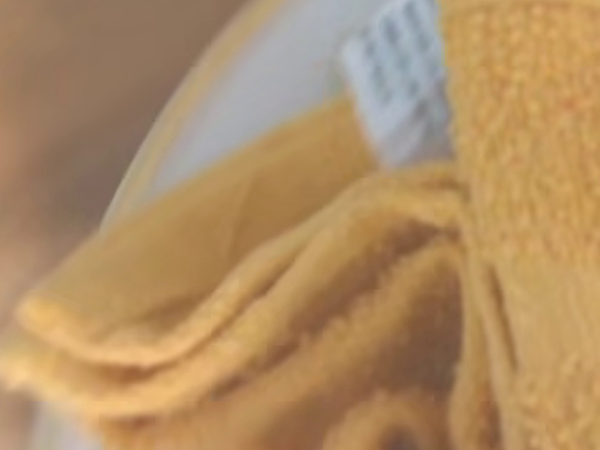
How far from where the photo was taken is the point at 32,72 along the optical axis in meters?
0.21

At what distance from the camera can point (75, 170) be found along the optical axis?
20.6 centimetres

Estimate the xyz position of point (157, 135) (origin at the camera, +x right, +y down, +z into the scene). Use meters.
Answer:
(-0.027, -0.017, 0.198)

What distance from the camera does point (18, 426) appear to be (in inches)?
7.79

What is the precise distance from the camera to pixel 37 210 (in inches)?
8.09

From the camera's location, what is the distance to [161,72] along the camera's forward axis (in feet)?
0.68

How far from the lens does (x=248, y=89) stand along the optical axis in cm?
18.9

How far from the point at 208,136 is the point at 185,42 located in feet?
0.10

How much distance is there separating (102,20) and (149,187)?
4.3 cm

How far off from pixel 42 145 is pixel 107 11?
30mm

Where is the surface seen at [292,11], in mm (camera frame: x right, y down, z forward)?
(-2, -40, 193)

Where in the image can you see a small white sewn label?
[396,74]

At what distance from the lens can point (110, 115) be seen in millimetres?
208

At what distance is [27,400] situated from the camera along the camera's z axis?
198 millimetres
